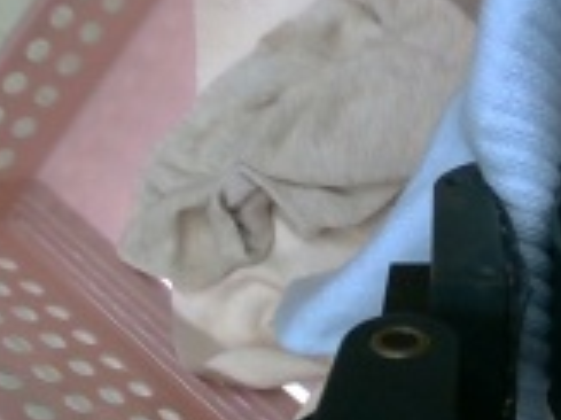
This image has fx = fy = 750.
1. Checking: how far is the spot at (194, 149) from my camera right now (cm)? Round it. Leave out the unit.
30
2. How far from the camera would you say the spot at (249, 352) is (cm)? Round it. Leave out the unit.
27
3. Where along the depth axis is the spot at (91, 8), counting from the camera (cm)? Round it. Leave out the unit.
30
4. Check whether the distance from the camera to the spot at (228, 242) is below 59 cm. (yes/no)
yes
